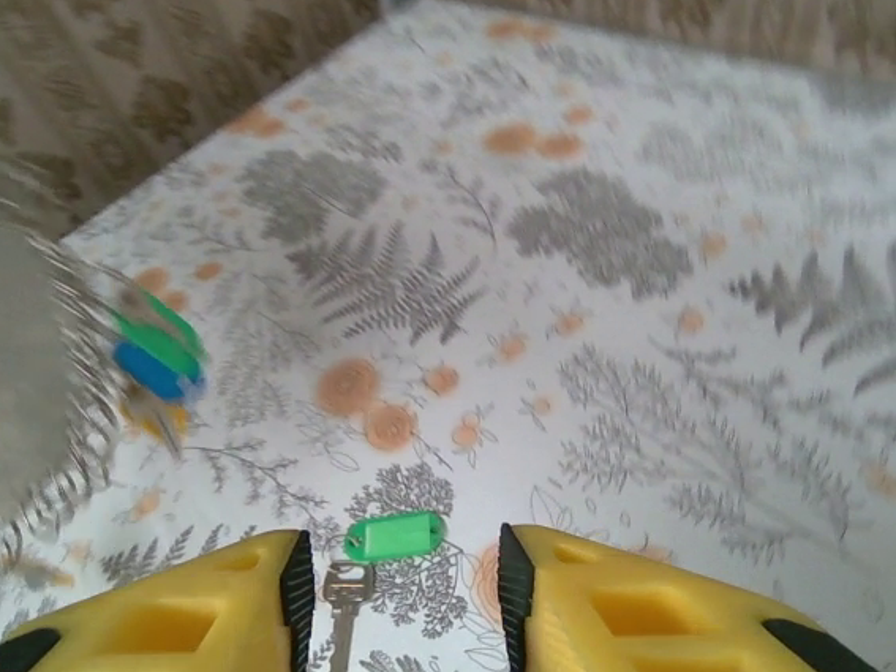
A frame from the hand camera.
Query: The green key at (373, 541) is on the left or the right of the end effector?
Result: left
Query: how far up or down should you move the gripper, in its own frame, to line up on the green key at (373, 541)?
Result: down by 14.9 centimeters
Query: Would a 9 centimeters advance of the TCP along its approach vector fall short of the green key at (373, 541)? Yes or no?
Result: yes
